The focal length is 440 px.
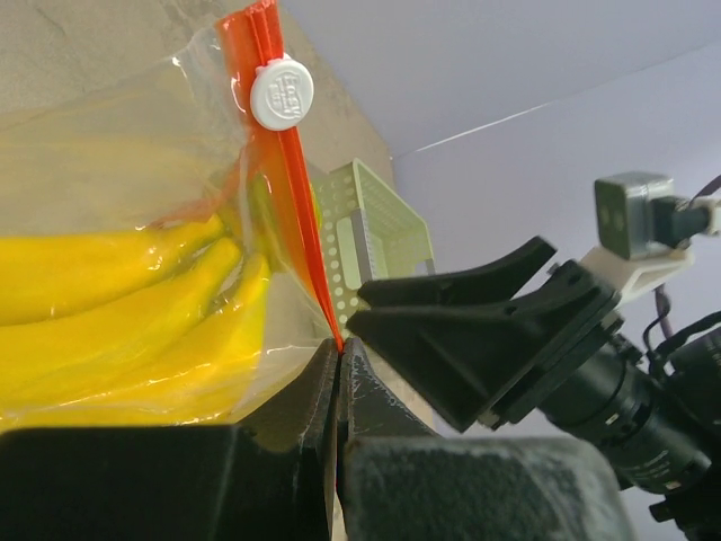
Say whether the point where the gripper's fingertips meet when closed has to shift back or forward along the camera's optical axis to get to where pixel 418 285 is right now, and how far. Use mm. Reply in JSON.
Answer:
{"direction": "forward", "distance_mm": 122}

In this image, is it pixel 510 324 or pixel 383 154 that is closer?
pixel 510 324

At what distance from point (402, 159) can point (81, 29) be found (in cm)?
78.4

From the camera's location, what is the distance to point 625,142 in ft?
2.694

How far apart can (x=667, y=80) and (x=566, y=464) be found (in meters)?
1.037

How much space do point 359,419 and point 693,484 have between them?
0.259m

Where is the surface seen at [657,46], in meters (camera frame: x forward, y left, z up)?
(0.798, -0.537, 0.419)

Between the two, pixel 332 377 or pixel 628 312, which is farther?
pixel 628 312

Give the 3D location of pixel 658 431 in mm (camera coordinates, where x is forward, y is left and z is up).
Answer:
(232, -156, -84)

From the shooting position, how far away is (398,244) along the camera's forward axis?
2.409 feet

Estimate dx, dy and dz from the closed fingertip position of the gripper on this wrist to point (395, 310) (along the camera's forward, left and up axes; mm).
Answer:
(79, -24, 6)

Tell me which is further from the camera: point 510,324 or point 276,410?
point 510,324

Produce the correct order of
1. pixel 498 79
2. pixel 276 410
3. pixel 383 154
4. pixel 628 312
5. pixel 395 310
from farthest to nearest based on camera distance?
pixel 383 154 → pixel 498 79 → pixel 628 312 → pixel 395 310 → pixel 276 410

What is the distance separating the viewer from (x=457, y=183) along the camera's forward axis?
3.087 ft

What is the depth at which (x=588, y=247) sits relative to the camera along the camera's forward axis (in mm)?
800

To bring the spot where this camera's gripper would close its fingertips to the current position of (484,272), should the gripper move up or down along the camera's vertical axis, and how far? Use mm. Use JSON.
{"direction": "up", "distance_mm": 26}

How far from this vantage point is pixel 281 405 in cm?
8.8

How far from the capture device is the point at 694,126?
78.0cm

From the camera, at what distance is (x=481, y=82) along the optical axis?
32.55 inches

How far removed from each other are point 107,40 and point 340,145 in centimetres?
41.5

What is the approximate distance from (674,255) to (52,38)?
37.1 cm

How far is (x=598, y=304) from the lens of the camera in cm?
19.6

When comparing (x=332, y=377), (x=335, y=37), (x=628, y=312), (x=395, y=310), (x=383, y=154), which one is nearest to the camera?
(x=332, y=377)

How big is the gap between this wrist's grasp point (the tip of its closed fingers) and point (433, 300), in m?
0.132

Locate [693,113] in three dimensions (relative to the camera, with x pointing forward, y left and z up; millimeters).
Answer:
(787, -595, 292)

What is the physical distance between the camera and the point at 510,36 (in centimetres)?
73.1

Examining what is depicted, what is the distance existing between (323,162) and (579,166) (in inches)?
20.95
